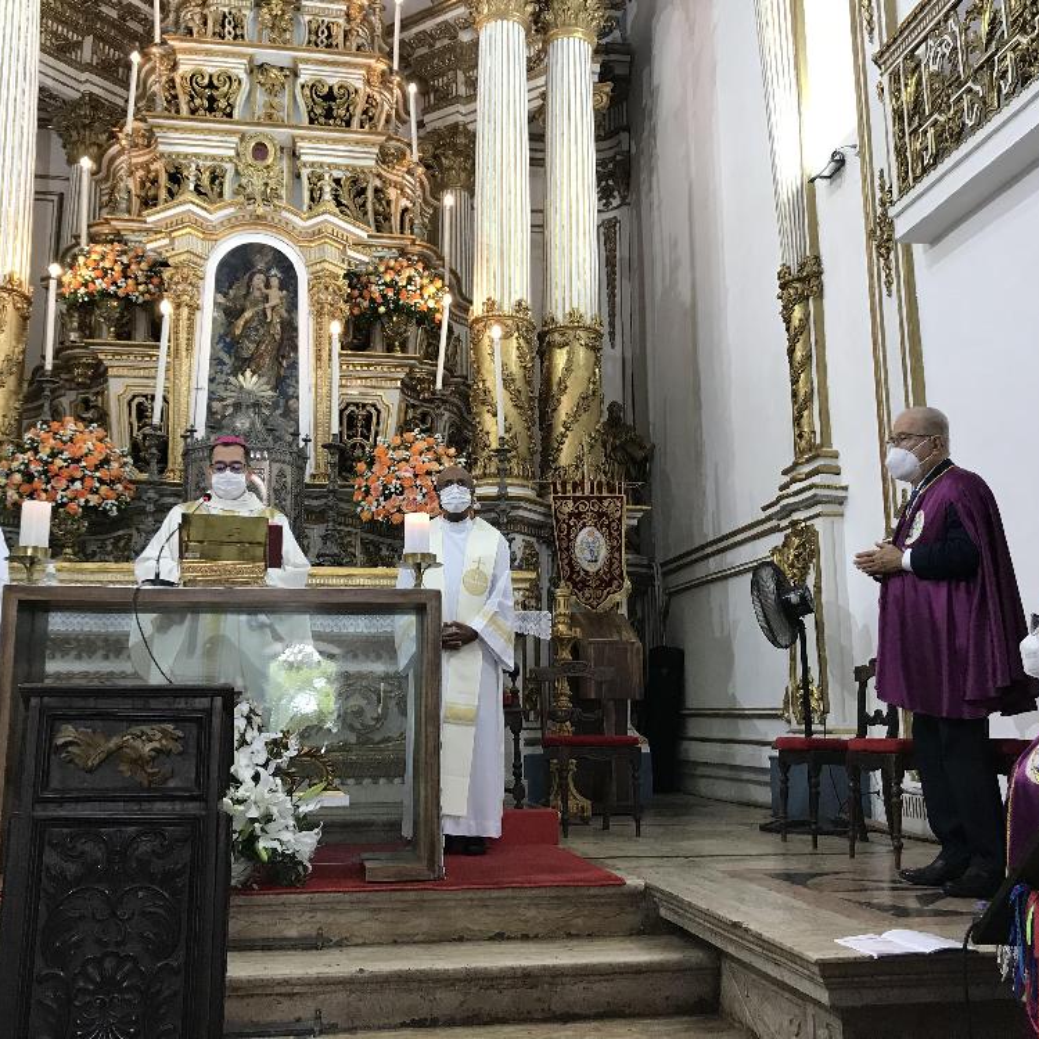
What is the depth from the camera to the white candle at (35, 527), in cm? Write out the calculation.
Opposite edges: (37, 500), (33, 548)
Real size across the line of sight ≈ 17.9 cm
Apparent size = √((37 − 33)² + (548 − 500)²) = 48 px
Focal length ≈ 1140 px
Distance from the camera = focal length × real size / apparent size = 1140 × 17.9 / 48 = 425.1 cm
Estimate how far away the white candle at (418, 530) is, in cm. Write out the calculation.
Opposite edges: (416, 512), (416, 554)
Real size across the line of sight ≈ 16.8 cm
Apparent size = 554 − 512 = 42 px
Distance from the camera = focal length × real size / apparent size = 1140 × 16.8 / 42 = 456.0 cm
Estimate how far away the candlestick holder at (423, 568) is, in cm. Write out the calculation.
Opposite edges: (402, 566), (442, 566)
Real size across the line of sight ≈ 15.4 cm
Apparent size = 442 − 402 = 40 px
Distance from the camera = focal length × real size / apparent size = 1140 × 15.4 / 40 = 438.9 cm
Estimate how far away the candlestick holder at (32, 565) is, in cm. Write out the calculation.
Opposite edges: (9, 560), (49, 560)
Real size across the line of sight ≈ 15.1 cm
Apparent size = 49 − 9 = 40 px
Distance from the camera = focal length × real size / apparent size = 1140 × 15.1 / 40 = 430.4 cm
